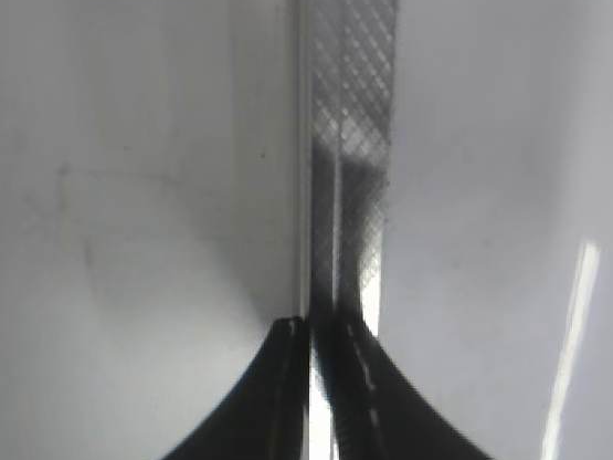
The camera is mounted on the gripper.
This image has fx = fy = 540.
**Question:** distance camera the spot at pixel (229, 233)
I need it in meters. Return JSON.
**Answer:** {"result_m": 0.12}

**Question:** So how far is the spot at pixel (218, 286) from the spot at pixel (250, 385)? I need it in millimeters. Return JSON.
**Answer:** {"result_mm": 38}

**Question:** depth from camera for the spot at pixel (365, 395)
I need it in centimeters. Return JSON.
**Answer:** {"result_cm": 9}

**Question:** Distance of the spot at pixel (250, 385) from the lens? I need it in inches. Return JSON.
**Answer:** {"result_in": 3}

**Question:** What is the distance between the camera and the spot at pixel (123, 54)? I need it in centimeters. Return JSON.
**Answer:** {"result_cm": 10}

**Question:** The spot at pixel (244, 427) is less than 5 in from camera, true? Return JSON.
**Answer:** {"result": true}

